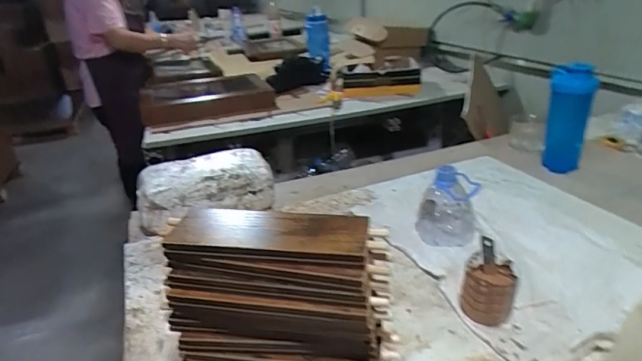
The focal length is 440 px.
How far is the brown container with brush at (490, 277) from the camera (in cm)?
57.1
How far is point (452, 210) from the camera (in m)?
0.700
